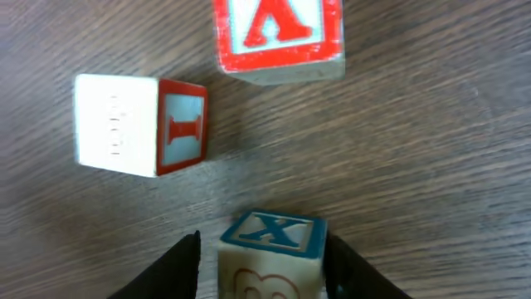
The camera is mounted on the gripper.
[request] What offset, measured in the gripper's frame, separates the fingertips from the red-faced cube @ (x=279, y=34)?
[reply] right: 0.4 centimetres, up: 6.9 centimetres and back: 0.2 centimetres
